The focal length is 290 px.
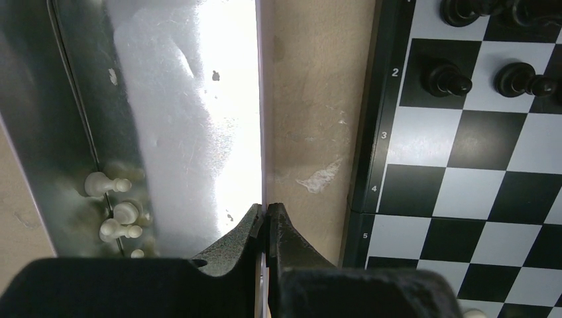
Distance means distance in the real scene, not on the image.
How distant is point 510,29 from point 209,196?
17.4cm

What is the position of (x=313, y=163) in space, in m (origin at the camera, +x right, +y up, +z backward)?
(0.017, -0.001, -0.173)

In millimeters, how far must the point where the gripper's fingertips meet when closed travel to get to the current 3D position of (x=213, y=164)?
47

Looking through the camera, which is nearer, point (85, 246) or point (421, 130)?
point (421, 130)

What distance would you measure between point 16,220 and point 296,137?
216mm

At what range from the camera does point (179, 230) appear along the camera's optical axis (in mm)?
188

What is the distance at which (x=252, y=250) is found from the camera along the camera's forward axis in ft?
0.29

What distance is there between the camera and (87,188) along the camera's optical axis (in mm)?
169

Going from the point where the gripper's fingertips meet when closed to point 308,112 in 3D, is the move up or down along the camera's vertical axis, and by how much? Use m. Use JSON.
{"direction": "up", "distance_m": 0.052}

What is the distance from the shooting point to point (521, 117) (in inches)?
5.46

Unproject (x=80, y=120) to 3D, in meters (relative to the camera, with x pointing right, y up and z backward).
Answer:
(-0.118, 0.024, -0.162)

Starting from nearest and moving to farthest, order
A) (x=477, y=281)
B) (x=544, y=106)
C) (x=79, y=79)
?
1. (x=544, y=106)
2. (x=79, y=79)
3. (x=477, y=281)

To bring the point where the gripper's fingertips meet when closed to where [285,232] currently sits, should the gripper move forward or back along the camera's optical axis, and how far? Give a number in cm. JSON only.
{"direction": "back", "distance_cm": 4.7}

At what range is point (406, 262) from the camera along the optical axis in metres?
0.18

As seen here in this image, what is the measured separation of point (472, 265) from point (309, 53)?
6.42 inches

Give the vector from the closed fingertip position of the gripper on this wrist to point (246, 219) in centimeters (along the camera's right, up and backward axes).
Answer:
(-0.8, 0.1, 3.2)

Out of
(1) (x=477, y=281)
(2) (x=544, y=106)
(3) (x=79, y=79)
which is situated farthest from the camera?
(1) (x=477, y=281)

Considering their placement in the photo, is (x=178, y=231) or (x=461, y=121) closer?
(x=461, y=121)

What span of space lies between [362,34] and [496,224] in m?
0.13

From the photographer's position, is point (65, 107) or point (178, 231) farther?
point (178, 231)

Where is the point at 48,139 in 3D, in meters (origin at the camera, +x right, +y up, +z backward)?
(-0.126, 0.012, -0.150)

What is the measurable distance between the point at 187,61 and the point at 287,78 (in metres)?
0.05

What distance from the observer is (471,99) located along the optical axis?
0.14 meters

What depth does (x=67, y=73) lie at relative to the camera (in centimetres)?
15.4

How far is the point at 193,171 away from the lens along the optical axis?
0.17 m

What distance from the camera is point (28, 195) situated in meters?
0.20

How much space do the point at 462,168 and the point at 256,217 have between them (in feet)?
0.38
